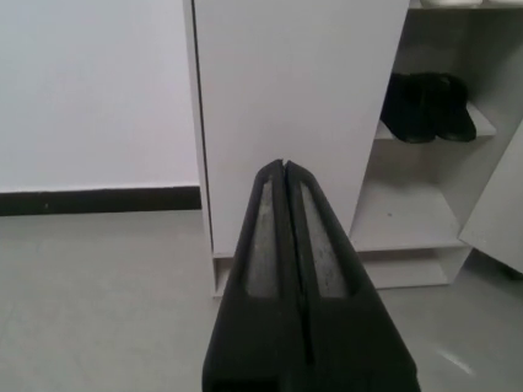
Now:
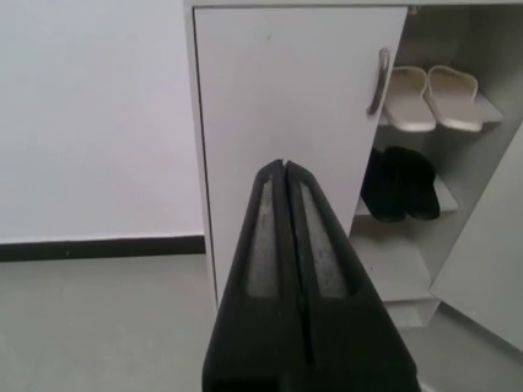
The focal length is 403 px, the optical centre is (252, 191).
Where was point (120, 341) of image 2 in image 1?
[102, 299]
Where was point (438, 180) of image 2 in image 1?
[471, 104]
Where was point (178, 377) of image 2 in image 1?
[168, 339]
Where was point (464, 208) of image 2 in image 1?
[504, 131]
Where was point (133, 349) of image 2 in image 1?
[116, 308]
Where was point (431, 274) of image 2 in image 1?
[459, 219]
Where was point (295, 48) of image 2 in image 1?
out of view
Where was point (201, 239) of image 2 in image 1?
[197, 191]
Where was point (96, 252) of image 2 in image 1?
[78, 205]
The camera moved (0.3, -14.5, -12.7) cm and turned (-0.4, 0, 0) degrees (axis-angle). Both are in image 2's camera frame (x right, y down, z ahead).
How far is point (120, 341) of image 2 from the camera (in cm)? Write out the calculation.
Same point in image 1: (102, 299)
Lens distortion: small
Corrected for the turn = (102, 299) rotated by (0.4, 0, 0) degrees = (102, 296)
Disparity in y = 296 - 341 = -45 px
Pixels from centre = 296 - 191 = 105 px
Depth = (focal length * move down - pixels from centre * move ahead) / disparity = (403 * (-14.5) - 105 * (-12.7)) / (-45) = (-5843.5 - (-1333.5)) / (-45) = -4510 / (-45) = 100.2 cm
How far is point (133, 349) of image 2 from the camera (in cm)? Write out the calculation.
Same point in image 1: (116, 308)
Lens distortion: small
Corrected for the turn = (116, 308) rotated by (0.4, 0, 0) degrees = (116, 305)
Disparity in y = 305 - 349 = -44 px
Pixels from centre = 305 - 191 = 114 px
Depth = (focal length * move down - pixels from centre * move ahead) / disparity = (403 * (-14.5) - 114 * (-12.7)) / (-44) = (-5843.5 - (-1447.8)) / (-44) = -4395.7 / (-44) = 99.9 cm
